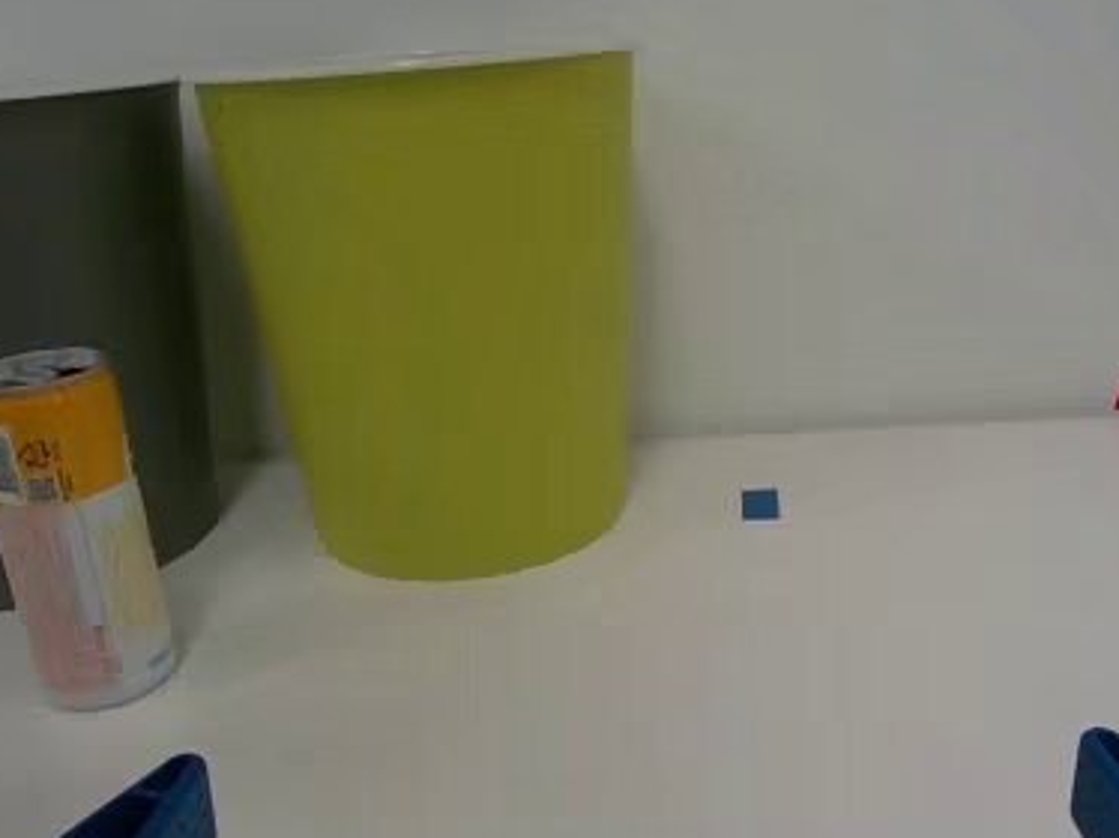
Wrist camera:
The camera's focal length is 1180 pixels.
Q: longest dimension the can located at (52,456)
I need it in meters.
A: Best guess, 0.141 meters.
